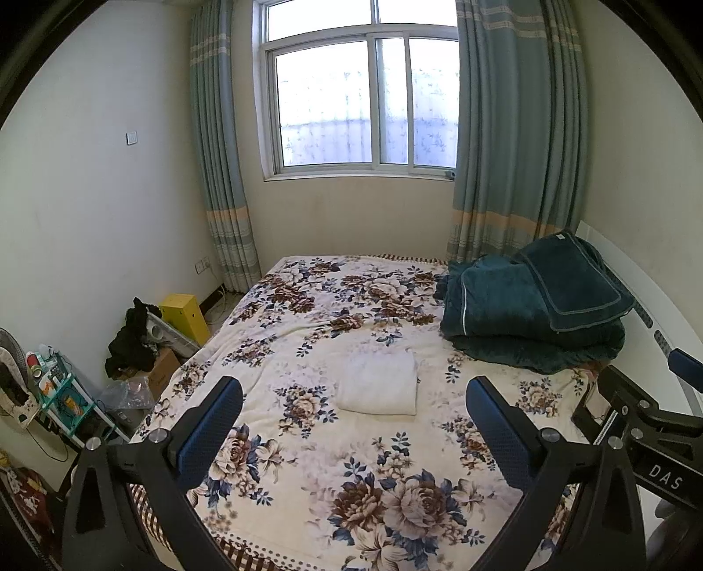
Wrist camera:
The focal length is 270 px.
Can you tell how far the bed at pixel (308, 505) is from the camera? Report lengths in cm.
Approx. 55cm.
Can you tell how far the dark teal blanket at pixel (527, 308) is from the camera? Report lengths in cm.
Approx. 83cm.
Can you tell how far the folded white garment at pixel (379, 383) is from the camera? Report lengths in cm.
Approx. 89cm.
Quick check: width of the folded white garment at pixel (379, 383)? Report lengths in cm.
Approx. 27cm.
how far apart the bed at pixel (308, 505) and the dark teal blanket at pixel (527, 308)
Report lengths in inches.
Approx. 38in.
